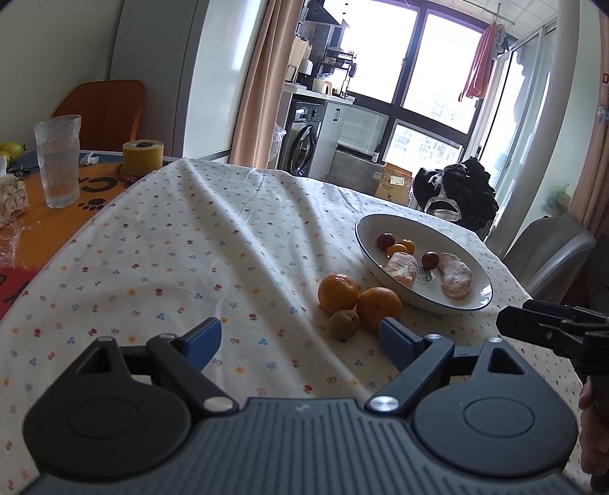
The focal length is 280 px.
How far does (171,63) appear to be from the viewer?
765mm

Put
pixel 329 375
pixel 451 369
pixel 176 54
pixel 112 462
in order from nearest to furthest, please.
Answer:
pixel 112 462, pixel 451 369, pixel 329 375, pixel 176 54

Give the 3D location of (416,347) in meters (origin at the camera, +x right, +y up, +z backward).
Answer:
(0.045, -0.036, -0.098)

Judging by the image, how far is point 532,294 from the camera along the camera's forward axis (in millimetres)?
773

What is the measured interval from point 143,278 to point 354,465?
10.15 inches

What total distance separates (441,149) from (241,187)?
8.959 ft

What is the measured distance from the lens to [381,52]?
230.0 cm

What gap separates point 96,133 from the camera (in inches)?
31.61

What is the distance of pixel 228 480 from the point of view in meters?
0.036

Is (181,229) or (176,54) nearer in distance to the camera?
(181,229)

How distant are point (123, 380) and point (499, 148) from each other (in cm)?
214.0

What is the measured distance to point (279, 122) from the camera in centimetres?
156.7

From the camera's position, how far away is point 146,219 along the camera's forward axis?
1.048ft

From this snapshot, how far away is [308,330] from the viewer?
0.236 meters

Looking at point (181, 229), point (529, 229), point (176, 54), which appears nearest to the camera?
point (181, 229)

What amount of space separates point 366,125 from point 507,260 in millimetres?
2128

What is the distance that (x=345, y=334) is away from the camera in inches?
9.42

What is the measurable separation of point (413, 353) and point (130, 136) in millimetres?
1048

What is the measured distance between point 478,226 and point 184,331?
4.302 feet

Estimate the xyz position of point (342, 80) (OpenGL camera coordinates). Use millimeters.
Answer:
(415, 1741, -2442)

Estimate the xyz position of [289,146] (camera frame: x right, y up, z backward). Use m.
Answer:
(-0.073, 0.695, -1.741)

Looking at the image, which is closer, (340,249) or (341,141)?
(340,249)

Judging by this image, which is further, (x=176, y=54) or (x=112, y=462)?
(x=176, y=54)
